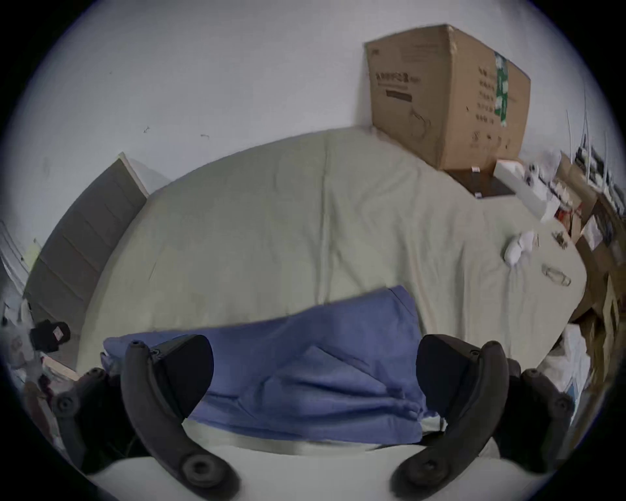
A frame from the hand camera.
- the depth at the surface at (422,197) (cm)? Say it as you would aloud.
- forty centimetres
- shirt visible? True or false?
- true
